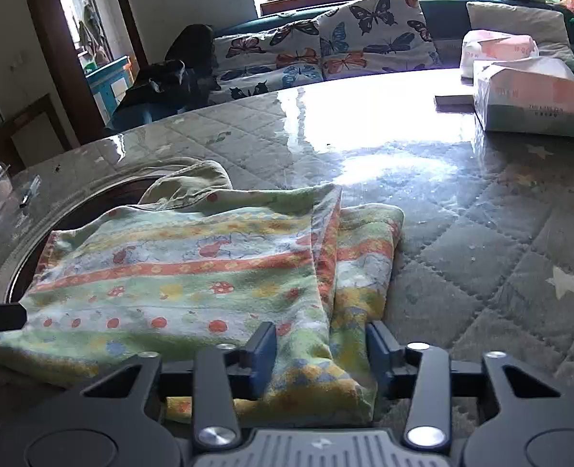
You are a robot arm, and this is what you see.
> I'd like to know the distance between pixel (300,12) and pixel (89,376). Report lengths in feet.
~6.6 feet.
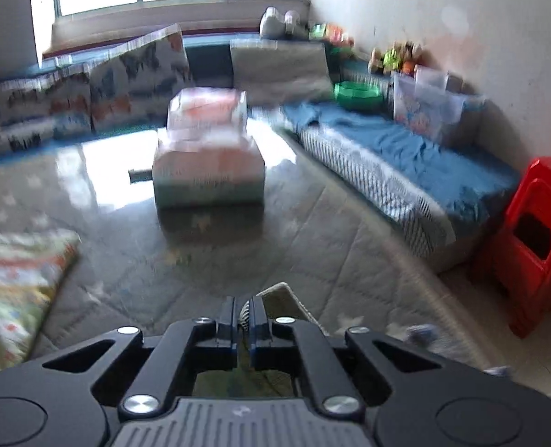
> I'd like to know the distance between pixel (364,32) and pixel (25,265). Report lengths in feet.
~7.7 feet.
